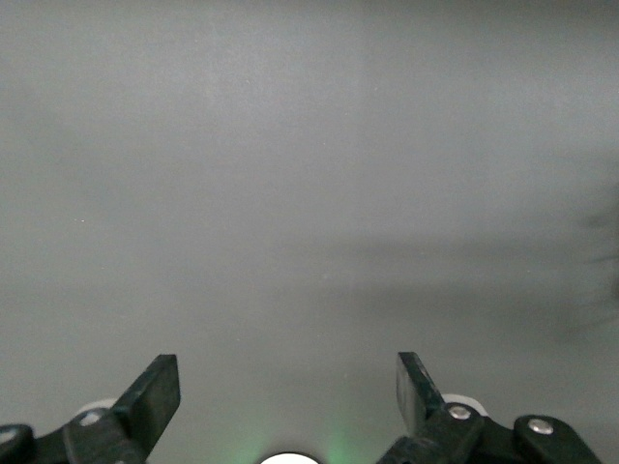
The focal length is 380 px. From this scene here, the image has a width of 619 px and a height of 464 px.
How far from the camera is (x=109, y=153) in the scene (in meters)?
0.559

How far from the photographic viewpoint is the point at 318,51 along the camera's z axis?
52.1 cm

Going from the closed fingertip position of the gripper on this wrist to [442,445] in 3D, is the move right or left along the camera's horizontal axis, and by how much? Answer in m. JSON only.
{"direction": "right", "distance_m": 0.042}

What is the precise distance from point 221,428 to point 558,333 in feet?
2.003

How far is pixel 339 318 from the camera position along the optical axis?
62.0 centimetres

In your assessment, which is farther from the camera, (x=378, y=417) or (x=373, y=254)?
(x=378, y=417)

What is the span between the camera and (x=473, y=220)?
1.896 feet

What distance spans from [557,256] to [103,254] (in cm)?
72.4

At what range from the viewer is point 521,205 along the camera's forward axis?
0.571 m

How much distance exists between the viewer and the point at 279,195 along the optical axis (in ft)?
1.876

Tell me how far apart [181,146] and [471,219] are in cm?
45.4

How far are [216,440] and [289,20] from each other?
0.708m

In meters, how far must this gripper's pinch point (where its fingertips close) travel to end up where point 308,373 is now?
0.513

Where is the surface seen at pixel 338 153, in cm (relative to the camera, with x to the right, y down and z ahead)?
(3.9, -12.3, 55.5)

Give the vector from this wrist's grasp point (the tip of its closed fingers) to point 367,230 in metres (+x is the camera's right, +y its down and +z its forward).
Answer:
(0.095, -0.071, 0.419)

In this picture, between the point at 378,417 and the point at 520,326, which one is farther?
the point at 378,417

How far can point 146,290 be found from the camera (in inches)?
24.11

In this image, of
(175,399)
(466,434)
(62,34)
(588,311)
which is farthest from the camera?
(588,311)

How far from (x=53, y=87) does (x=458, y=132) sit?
1.941ft

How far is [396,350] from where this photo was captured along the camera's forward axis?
0.633 metres

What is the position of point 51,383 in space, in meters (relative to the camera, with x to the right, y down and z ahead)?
(-0.461, 0.260, 0.656)

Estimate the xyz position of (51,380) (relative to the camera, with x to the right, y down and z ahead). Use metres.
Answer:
(-0.460, 0.254, 0.655)

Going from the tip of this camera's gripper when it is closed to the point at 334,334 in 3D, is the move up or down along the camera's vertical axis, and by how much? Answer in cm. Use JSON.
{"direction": "down", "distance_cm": 10.3}

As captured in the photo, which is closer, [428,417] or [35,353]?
[428,417]

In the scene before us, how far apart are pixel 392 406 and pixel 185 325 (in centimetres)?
38.7

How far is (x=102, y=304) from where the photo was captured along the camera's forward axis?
0.619 m

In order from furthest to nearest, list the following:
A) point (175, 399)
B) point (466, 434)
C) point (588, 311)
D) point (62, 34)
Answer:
point (588, 311), point (62, 34), point (175, 399), point (466, 434)
